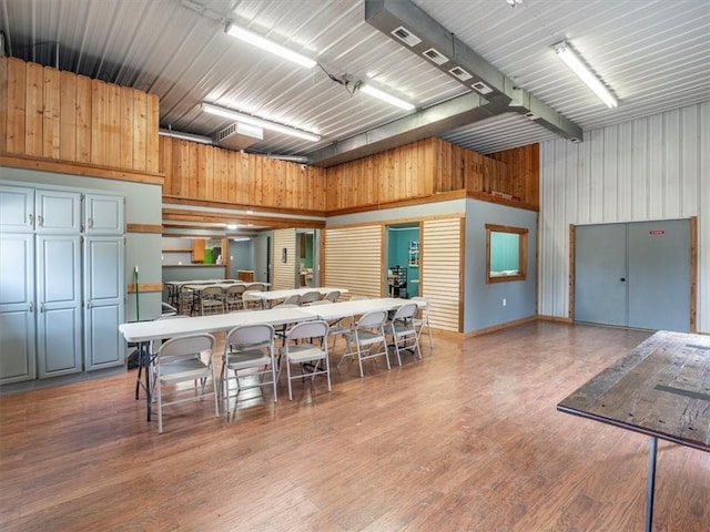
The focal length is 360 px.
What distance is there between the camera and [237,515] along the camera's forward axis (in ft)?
6.73

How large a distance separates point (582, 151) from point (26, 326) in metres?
9.83

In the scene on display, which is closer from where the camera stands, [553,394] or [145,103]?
[553,394]

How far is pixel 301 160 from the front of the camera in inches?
355

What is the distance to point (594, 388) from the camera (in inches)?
80.0

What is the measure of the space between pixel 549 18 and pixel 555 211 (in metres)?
5.16

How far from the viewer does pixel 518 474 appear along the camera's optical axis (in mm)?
2445

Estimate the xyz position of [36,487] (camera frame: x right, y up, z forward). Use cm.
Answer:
(-205, -142, 230)

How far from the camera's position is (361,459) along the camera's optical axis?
2.62 m

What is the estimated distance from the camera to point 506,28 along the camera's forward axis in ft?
13.5

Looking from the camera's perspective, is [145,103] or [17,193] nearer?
[17,193]

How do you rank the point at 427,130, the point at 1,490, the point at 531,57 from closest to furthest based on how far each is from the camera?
the point at 1,490 → the point at 531,57 → the point at 427,130

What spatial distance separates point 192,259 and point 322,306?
9395mm

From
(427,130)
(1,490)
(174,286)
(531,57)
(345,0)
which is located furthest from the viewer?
(174,286)

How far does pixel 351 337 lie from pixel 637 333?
611 cm

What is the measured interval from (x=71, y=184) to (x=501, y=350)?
6432 millimetres

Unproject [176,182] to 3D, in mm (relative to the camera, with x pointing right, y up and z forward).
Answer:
(-3514, 1653, 7074)

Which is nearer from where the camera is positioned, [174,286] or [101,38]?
[101,38]

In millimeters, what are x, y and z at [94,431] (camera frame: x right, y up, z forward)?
(-2196, -1400, 3025)

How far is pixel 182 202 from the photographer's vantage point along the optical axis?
7.16 metres

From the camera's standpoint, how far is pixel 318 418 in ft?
10.8

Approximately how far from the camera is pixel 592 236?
7.82m

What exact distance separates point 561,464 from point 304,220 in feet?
25.3
